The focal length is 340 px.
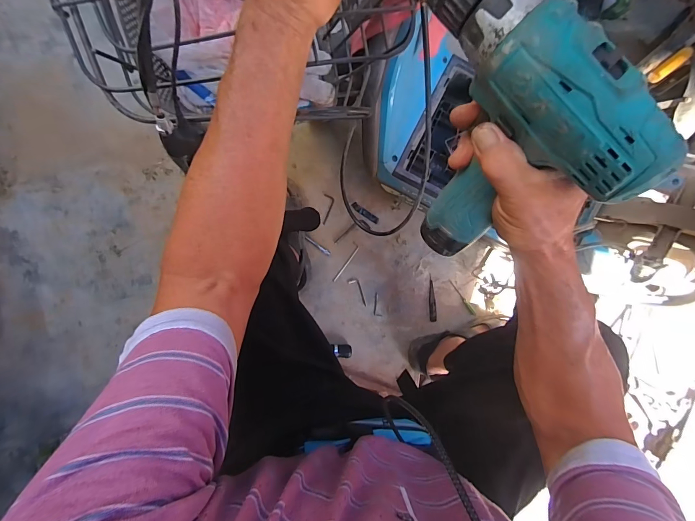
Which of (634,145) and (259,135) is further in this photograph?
(259,135)

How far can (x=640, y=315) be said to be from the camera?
2.902 ft

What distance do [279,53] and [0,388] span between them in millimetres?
1180

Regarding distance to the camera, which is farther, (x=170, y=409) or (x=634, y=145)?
(x=170, y=409)

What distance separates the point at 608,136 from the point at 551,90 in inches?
1.50

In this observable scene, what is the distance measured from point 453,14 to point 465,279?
2.451 feet

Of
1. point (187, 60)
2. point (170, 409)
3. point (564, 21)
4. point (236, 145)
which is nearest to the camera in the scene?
point (564, 21)

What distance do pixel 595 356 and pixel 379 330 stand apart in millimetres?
601

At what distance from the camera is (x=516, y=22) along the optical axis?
0.17 metres

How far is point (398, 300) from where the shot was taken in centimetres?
87.2

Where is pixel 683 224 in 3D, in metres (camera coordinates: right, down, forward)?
(0.587, -0.063, 0.588)

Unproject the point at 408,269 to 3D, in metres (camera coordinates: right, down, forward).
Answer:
(0.158, 0.024, 0.864)

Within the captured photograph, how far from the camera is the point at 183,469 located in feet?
0.62

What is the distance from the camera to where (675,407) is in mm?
936

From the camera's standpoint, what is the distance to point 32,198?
0.85 meters

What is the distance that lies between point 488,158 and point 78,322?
41.56 inches

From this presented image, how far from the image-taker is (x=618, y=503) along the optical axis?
264 mm

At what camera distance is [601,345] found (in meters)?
0.30

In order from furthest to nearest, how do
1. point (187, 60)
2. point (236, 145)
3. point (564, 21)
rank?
point (187, 60), point (236, 145), point (564, 21)

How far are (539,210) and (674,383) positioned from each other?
1103 mm

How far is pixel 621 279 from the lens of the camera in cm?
84.7

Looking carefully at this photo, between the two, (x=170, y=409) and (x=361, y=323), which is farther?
(x=361, y=323)

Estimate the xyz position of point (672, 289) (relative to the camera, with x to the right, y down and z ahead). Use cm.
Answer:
(82.0, 7.4, 85.1)
